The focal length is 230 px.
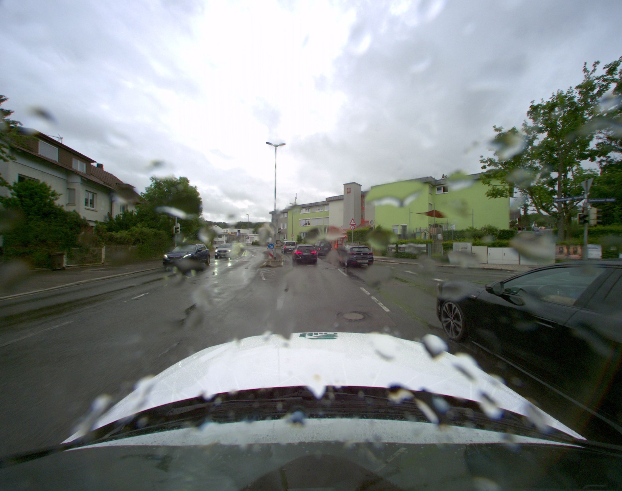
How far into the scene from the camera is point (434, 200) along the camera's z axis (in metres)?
36.8

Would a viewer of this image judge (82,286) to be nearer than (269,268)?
Yes

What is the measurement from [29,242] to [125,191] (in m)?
18.1

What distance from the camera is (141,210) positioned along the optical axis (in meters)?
22.8

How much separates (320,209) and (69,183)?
42.4 metres

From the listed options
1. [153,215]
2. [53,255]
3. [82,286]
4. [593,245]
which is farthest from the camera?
[153,215]

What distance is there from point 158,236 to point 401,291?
21823 millimetres

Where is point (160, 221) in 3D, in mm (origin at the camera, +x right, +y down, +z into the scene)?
(-14899, -2137, 22446)

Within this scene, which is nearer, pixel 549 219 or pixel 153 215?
pixel 549 219

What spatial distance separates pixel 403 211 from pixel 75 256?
37.3 metres

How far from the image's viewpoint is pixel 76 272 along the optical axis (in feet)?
39.4

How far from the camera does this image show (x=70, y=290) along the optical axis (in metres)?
8.17

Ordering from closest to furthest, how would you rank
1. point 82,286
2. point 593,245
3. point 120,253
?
point 82,286, point 593,245, point 120,253

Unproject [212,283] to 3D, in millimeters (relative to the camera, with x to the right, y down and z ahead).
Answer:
(-4012, 1531, 9129)

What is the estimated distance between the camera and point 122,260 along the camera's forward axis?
54.4 feet

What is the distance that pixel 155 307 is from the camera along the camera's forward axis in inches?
227

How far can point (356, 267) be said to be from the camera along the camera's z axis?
14.4 m

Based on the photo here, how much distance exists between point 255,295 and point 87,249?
14.0 meters

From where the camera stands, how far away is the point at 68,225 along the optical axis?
1325cm

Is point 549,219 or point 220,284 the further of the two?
point 549,219

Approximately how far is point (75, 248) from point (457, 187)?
4207 cm

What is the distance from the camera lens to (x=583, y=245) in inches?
538

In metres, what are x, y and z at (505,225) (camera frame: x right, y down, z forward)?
(25.39, -2.49, 31.16)
